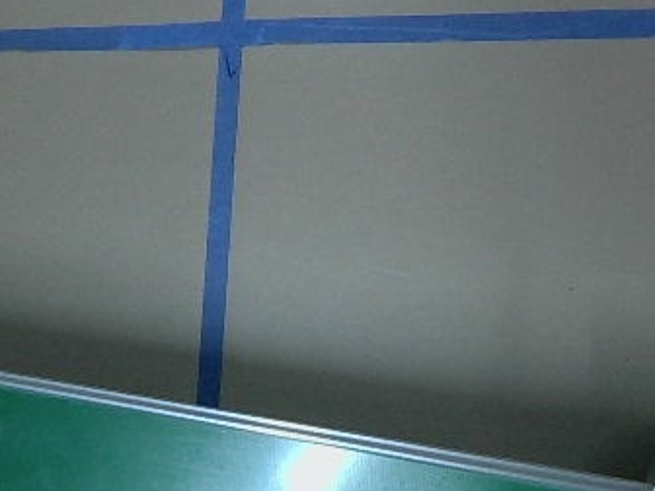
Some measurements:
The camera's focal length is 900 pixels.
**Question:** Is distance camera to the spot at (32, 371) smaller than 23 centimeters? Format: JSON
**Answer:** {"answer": false}

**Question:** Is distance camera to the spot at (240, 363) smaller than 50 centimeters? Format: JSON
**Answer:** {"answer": true}

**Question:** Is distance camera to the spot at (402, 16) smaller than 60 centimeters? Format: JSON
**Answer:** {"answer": true}

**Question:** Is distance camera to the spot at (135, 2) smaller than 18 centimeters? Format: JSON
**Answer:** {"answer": false}

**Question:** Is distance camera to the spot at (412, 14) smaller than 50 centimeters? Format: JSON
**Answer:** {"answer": true}

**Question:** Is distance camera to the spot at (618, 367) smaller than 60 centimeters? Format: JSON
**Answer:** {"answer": true}

